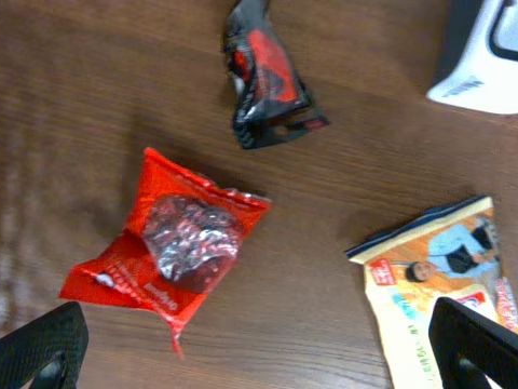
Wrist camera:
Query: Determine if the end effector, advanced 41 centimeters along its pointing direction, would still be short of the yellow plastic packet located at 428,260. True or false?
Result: false
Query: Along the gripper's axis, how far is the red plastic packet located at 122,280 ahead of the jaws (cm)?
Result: Still 14 centimeters.
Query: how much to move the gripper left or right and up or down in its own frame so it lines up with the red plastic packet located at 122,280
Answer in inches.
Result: To line the gripper up with the red plastic packet located at 122,280 in its own frame, it should move 4 inches to the left and 4 inches down.
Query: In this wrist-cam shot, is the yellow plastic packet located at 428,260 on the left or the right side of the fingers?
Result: The yellow plastic packet located at 428,260? right.
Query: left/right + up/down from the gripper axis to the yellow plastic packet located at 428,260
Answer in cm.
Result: The gripper should go 15 centimeters to the right and 12 centimeters down.
